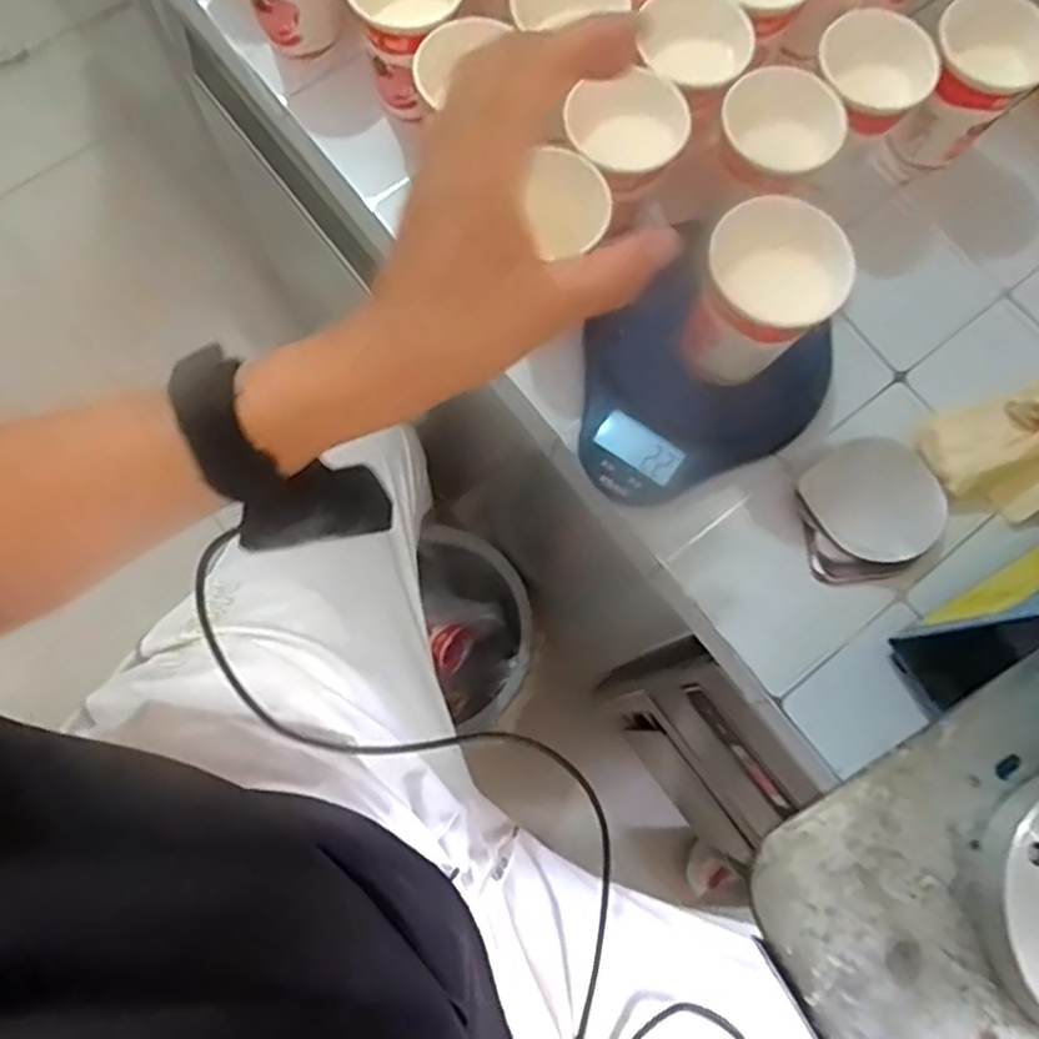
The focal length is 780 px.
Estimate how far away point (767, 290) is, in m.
0.37
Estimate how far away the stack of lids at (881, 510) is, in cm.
45.3
